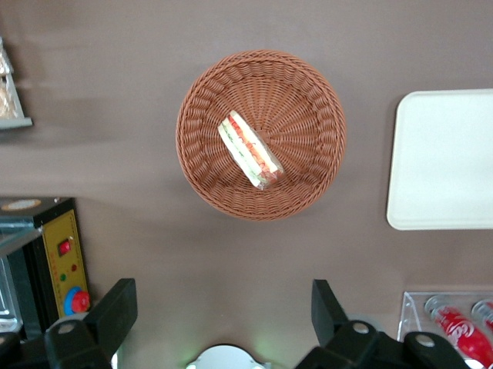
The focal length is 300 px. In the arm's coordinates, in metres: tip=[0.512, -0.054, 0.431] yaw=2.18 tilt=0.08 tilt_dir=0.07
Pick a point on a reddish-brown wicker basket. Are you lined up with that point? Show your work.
Reddish-brown wicker basket: pixel (202, 115)
Where the gripper would land: (248, 174)
Error right in the image ≈ -0.087 m
Error up in the image ≈ 0.092 m
Image right, in the arm's axes = (cos(yaw), sin(yaw)) = (cos(2.18), sin(2.18)) = (-0.572, 0.820)
Image up, in the arm's axes = (-sin(yaw), cos(yaw)) = (-0.820, -0.572)
Move = error right · image right + error up · image up = -0.087 · (-0.572, 0.820) + 0.092 · (-0.820, -0.572) = (-0.026, -0.124) m
Goal = tip + move = (0.512, -0.054) + (-0.026, -0.124) = (0.486, -0.178) m
Distance to move = √((-0.026)² + (-0.124)²) = 0.127 m
Lined up (within 0.02 m)? 0.127 ≥ 0.02, so no
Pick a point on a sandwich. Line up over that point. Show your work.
Sandwich: pixel (250, 151)
Where the gripper would land: (248, 174)
Error right in the image ≈ 0.004 m
Error up in the image ≈ 0.035 m
Image right, in the arm's axes = (cos(yaw), sin(yaw)) = (cos(2.18), sin(2.18)) = (-0.572, 0.820)
Image up, in the arm's axes = (-sin(yaw), cos(yaw)) = (-0.820, -0.572)
Move = error right · image right + error up · image up = 0.004 · (-0.572, 0.820) + 0.035 · (-0.820, -0.572) = (-0.031, -0.017) m
Goal = tip + move = (0.512, -0.054) + (-0.031, -0.017) = (0.481, -0.071) m
Distance to move = √((-0.031)² + (-0.017)²) = 0.035 m
Lined up before the move (within 0.02 m)? 0.035 ≥ 0.02, so no
